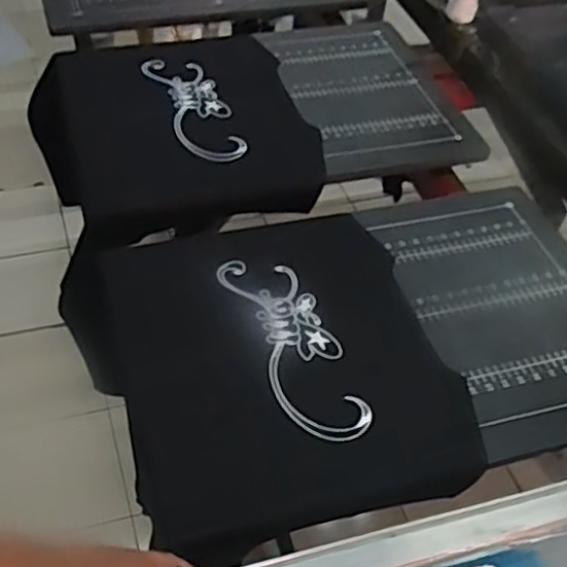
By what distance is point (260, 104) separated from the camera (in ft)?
3.486

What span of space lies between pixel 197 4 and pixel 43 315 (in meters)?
0.865

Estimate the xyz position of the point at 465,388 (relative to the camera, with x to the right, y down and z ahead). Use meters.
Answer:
(0.198, 0.117, 0.733)

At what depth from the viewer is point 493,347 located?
2.552 feet

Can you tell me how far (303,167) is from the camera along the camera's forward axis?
98.8 centimetres

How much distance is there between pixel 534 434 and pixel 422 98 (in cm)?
63.3

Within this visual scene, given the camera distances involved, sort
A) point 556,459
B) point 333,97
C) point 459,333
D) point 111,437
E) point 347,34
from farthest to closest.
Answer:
point 111,437, point 347,34, point 333,97, point 459,333, point 556,459

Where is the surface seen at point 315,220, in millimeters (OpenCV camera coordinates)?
(41, -78, 911)

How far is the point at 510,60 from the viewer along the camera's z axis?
1232mm

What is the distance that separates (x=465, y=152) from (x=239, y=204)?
0.337 metres

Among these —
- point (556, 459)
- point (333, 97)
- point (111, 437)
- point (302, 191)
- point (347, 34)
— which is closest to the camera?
point (556, 459)

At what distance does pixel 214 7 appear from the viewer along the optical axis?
1255mm

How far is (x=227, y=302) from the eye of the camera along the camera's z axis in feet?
2.599

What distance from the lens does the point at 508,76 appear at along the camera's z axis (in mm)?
1188

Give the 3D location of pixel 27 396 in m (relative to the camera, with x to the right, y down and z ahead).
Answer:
(-0.635, 0.283, 1.617)

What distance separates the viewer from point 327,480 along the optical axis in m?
0.644

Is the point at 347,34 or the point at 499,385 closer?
the point at 499,385

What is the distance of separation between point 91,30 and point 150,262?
0.562 m

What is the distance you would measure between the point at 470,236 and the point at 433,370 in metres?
0.241

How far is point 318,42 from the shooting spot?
1.189 metres

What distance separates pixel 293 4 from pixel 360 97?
0.273 metres

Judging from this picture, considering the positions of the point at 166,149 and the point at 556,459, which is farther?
the point at 166,149

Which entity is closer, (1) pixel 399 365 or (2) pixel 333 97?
(1) pixel 399 365
